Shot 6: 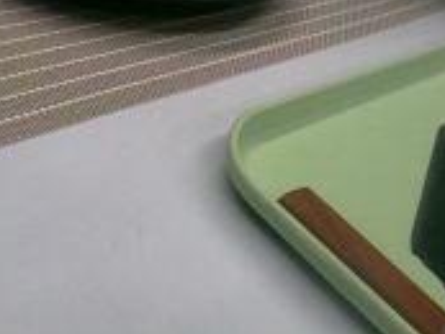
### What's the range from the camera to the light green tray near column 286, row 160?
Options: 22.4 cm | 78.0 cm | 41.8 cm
22.4 cm

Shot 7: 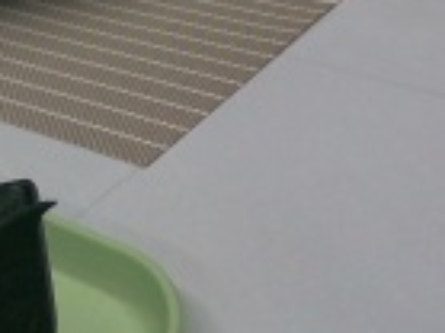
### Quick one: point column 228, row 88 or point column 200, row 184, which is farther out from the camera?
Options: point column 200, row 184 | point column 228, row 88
point column 228, row 88

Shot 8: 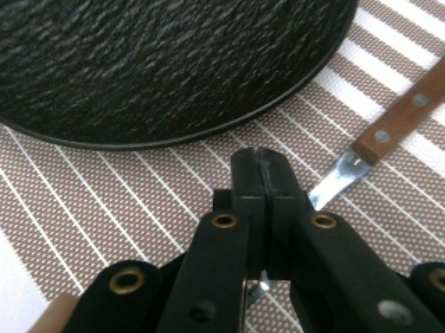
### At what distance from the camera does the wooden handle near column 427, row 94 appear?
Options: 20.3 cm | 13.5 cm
13.5 cm

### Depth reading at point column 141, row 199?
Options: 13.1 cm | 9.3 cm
13.1 cm

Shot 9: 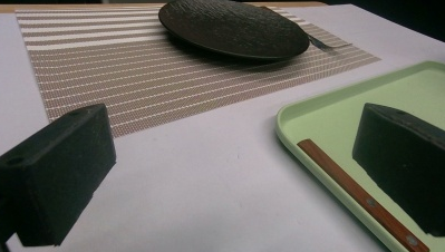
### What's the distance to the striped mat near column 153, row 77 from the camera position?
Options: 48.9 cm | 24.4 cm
24.4 cm

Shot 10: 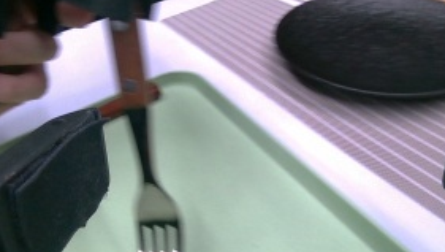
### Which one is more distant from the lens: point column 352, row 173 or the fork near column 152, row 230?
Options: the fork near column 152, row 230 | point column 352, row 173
point column 352, row 173

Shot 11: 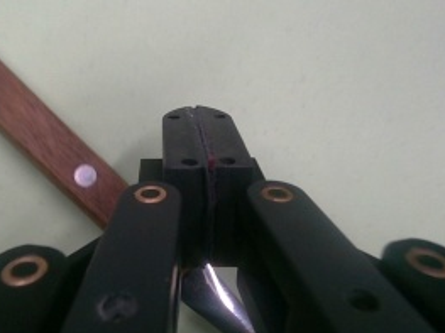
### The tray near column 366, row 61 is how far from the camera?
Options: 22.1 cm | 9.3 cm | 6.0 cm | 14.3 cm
14.3 cm

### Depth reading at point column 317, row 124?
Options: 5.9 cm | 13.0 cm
13.0 cm

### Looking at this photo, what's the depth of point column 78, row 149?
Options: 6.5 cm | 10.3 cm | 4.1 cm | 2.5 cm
10.3 cm

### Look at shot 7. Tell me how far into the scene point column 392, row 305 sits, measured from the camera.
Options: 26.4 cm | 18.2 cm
18.2 cm

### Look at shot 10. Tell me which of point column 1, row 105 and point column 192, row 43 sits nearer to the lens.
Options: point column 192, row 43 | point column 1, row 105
point column 1, row 105

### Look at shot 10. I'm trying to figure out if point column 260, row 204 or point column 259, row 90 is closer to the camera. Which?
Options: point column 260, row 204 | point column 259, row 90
point column 260, row 204

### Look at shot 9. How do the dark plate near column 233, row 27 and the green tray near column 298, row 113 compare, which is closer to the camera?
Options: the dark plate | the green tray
the green tray

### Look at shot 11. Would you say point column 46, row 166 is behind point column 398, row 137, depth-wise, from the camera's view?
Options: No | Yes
No

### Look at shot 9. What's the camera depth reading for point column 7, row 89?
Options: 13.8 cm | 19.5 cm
19.5 cm

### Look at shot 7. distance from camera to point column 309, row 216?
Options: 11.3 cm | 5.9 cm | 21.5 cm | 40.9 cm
21.5 cm

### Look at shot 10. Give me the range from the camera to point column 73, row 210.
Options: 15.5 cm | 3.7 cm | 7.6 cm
7.6 cm

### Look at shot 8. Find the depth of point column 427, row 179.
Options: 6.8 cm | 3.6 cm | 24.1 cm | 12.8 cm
12.8 cm

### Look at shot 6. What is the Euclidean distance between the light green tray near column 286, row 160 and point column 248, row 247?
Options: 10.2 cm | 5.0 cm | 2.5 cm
5.0 cm

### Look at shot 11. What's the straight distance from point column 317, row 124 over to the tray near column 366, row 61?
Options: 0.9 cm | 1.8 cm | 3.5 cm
3.5 cm

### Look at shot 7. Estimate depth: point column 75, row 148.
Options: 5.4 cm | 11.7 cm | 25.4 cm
25.4 cm

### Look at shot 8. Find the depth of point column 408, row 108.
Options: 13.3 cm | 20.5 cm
13.3 cm

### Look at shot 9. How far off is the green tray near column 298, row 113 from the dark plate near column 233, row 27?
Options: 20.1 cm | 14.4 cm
20.1 cm

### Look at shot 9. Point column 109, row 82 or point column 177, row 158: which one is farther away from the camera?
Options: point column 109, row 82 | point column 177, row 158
point column 109, row 82

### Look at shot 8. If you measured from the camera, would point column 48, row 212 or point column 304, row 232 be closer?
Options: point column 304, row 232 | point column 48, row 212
point column 304, row 232

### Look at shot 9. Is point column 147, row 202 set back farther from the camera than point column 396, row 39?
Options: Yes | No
No

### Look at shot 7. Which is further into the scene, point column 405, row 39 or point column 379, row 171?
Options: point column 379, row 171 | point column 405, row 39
point column 405, row 39

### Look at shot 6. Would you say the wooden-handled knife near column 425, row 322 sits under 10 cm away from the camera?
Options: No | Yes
No

